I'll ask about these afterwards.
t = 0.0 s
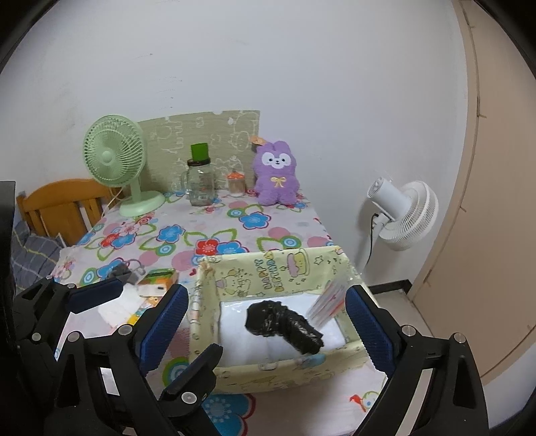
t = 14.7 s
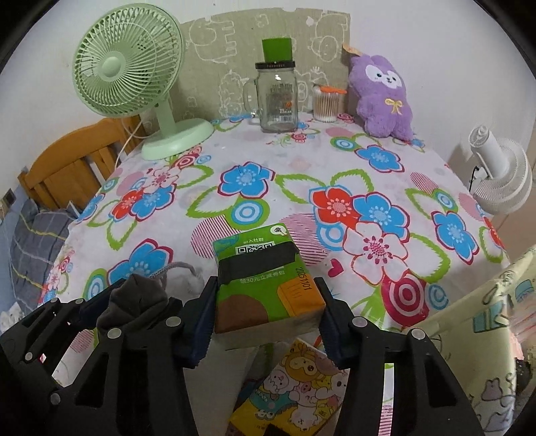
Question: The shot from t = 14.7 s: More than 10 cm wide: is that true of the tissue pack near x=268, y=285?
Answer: no

